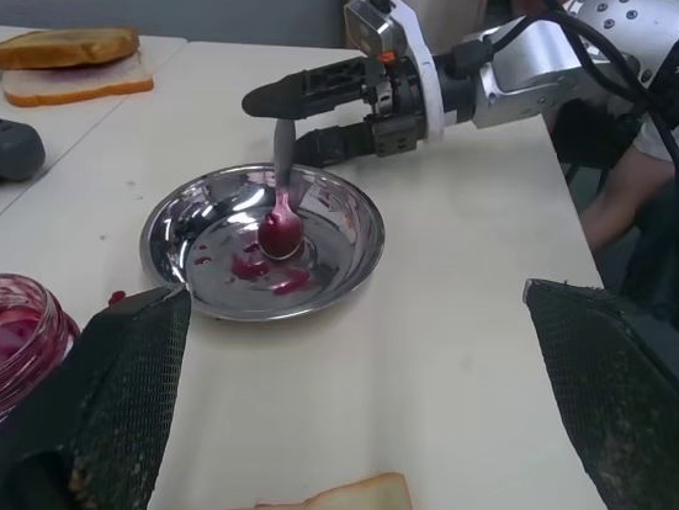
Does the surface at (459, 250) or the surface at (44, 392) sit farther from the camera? The surface at (459, 250), it's more distant.
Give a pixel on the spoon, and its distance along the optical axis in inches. (282, 208), 11.8 inches
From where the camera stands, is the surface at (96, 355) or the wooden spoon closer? This image doesn't seem to have a wooden spoon in it.
